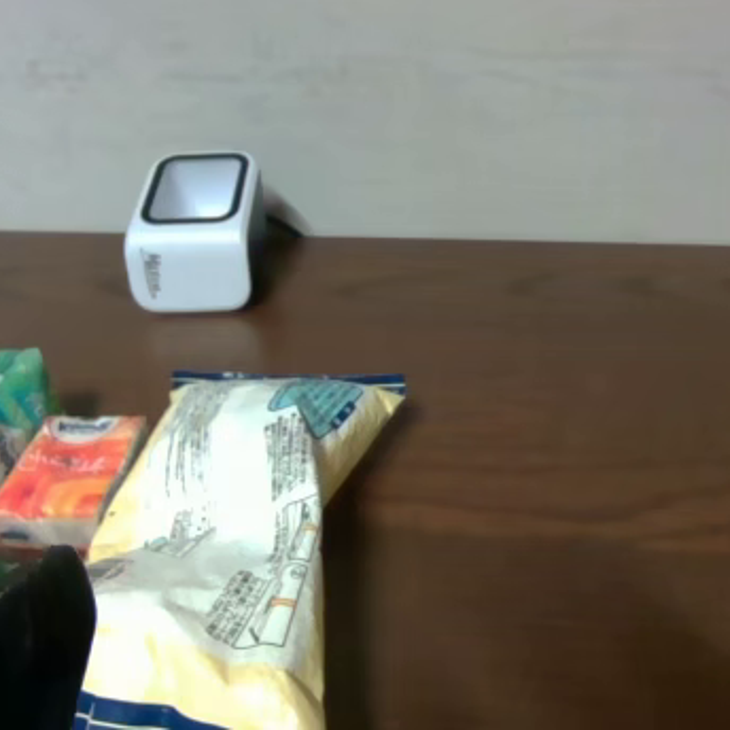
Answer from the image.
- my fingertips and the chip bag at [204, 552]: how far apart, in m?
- I estimate 0.192 metres.
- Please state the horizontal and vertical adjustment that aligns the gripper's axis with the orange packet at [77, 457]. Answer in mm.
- It's 169 millimetres to the left and 114 millimetres down.
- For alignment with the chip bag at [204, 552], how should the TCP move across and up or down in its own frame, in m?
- The sideways and vertical offset from the gripper's axis to the chip bag at [204, 552] is 0.085 metres to the left and 0.110 metres down.
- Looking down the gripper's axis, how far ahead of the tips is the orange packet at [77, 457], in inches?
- Looks like 8.0 inches.
